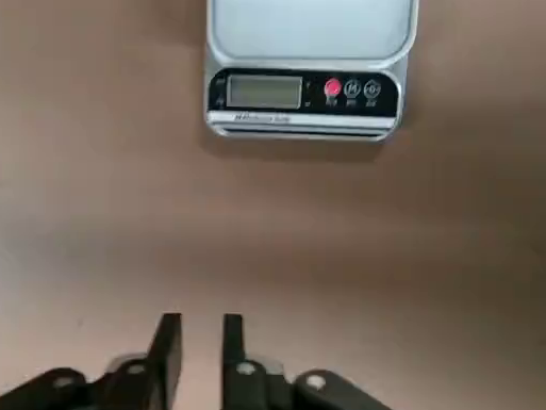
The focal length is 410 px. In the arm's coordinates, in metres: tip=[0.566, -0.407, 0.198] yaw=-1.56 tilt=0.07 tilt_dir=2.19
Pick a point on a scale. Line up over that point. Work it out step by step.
Scale: at (312, 19)
Going straight down, the gripper lands at: (232, 223)
Error right in the picture ≈ 0.058 m
Error up in the picture ≈ 0.152 m
Picture right, in the arm's axes = (cos(yaw), sin(yaw)) = (cos(-1.56), sin(-1.56)) = (0.011, -1.000)
Picture up, in the arm's axes = (-sin(yaw), cos(yaw)) = (1.000, 0.011)
Move = error right × picture right + error up × picture up = 0.058 × (0.011, -1.000) + 0.152 × (1.000, 0.011) = (0.153, -0.056) m
Goal = tip + move = (0.566, -0.407) + (0.153, -0.056) = (0.719, -0.463) m
Length of the move = √(0.153² + (-0.056)²) = 0.163 m
Lined up before moving (within 0.02 m)? 0.163 ≥ 0.02, so no
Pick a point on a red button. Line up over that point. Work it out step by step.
Red button: at (333, 86)
Going straight down, the gripper lands at: (232, 223)
Error right in the picture ≈ 0.076 m
Error up in the picture ≈ 0.108 m
Picture right, in the arm's axes = (cos(yaw), sin(yaw)) = (cos(-1.56), sin(-1.56)) = (0.011, -1.000)
Picture up, in the arm's axes = (-sin(yaw), cos(yaw)) = (1.000, 0.011)
Move = error right × picture right + error up × picture up = 0.076 × (0.011, -1.000) + 0.108 × (1.000, 0.011) = (0.109, -0.075) m
Goal = tip + move = (0.566, -0.407) + (0.109, -0.075) = (0.675, -0.482) m
Length of the move = √(0.109² + (-0.075)²) = 0.132 m
Lined up before moving (within 0.02 m)? 0.132 ≥ 0.02, so no
